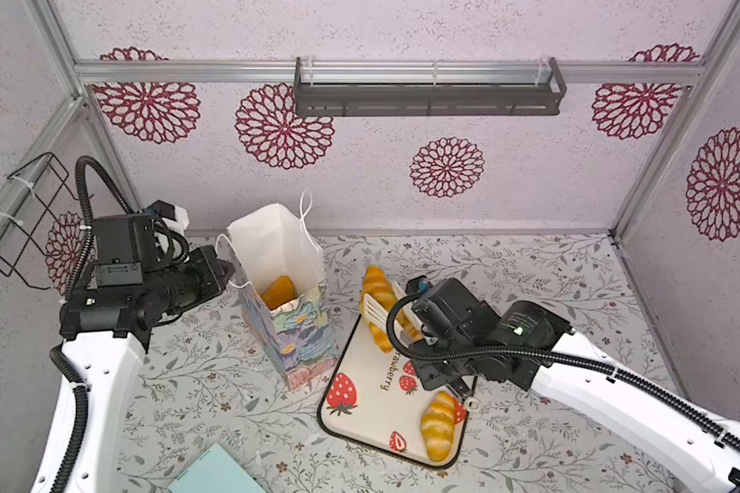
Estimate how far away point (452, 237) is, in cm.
124.3
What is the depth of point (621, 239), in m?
1.281
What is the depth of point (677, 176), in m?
1.077
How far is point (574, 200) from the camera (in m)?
1.228
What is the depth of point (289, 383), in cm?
95.0
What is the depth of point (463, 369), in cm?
59.5
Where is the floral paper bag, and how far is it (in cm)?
(276, 258), 102.1 cm
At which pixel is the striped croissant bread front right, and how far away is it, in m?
(438, 420), 0.890 m
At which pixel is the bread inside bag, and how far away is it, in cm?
(281, 289), 104.2 cm
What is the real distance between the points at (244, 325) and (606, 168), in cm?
89.0
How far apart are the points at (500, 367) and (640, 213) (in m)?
0.912
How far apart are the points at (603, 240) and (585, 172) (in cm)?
18.4
